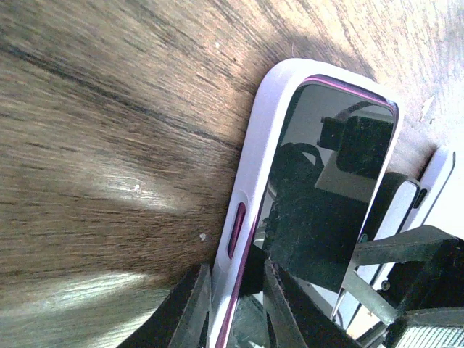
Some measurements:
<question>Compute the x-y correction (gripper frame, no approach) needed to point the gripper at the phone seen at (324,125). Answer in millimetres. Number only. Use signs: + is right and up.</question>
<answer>+27, +49</answer>
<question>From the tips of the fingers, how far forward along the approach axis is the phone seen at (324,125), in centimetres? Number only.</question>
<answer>1.6</answer>
